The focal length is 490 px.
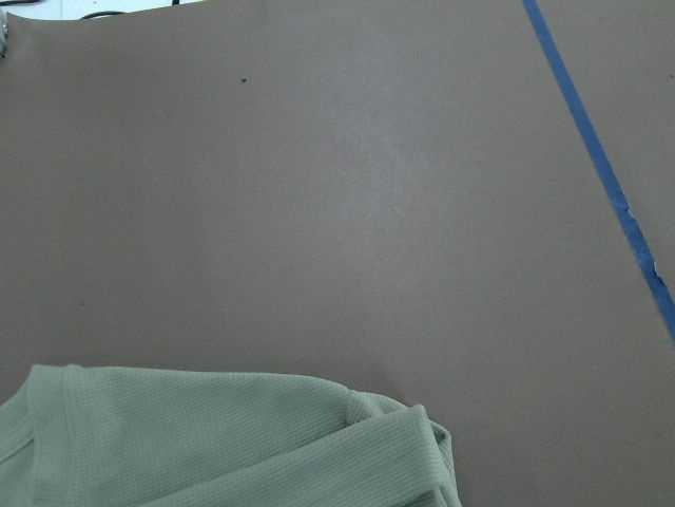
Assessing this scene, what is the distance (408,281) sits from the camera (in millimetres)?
283

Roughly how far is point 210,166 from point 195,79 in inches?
2.77

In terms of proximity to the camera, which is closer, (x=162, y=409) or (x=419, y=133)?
(x=162, y=409)

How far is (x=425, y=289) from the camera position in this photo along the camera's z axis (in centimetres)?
28.1

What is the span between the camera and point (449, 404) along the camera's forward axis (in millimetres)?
259

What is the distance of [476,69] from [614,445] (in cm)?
24.8

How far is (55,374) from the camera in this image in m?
0.262

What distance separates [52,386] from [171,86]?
0.665ft

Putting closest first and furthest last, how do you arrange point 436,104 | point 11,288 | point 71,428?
point 71,428, point 11,288, point 436,104

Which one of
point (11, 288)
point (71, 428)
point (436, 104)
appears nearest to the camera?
point (71, 428)

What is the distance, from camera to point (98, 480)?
0.244 m

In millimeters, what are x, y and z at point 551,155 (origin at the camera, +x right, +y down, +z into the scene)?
(137, -62, 314)

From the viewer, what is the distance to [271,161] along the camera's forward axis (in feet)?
1.024

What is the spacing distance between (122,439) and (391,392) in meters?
0.142

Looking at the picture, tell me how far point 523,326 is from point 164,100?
10.63 inches

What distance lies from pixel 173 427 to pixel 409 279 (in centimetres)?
15.1

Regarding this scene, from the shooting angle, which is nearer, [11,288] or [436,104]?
[11,288]

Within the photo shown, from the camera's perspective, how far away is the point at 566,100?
330 millimetres

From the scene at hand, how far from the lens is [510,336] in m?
0.272

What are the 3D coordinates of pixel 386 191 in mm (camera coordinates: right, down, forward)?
(30, -38, 305)

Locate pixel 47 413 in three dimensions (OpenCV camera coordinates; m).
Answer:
(-0.153, 0.085, 0.255)

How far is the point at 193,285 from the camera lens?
0.923ft

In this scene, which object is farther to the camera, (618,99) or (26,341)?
(618,99)
